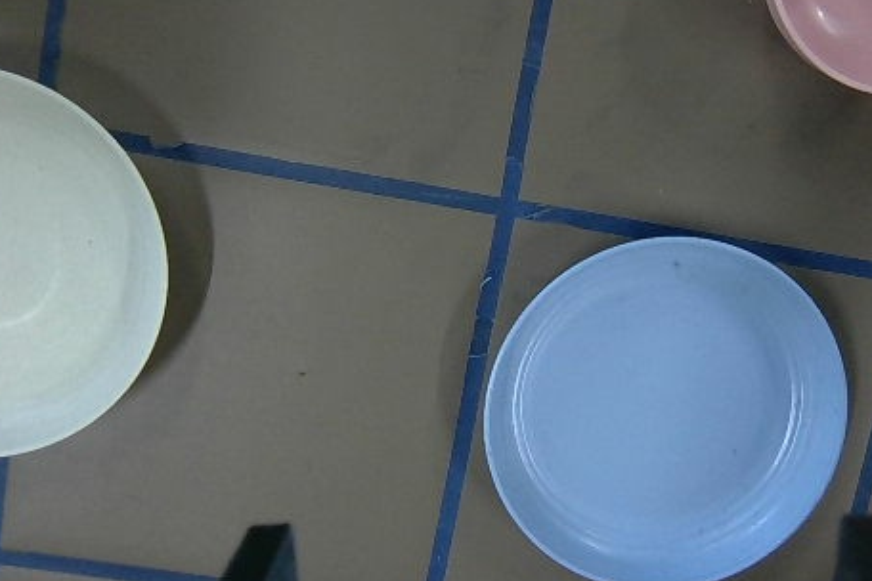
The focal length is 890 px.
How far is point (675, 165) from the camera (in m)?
0.49
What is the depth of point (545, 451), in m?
0.50
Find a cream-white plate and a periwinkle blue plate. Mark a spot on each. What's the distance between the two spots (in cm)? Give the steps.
Cream-white plate: pixel (14, 258), depth: about 46.6 cm
Periwinkle blue plate: pixel (664, 411), depth: about 50.7 cm
Difference in the image plane: about 36.0 cm
Depth difference = 50.7 - 46.6 = 4.1 cm
Total distance = sqrt(difference in the image plane^2 + depth difference^2) = sqrt(36.0^2 + 4.1^2) = 36.2 cm
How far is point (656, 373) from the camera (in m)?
0.50
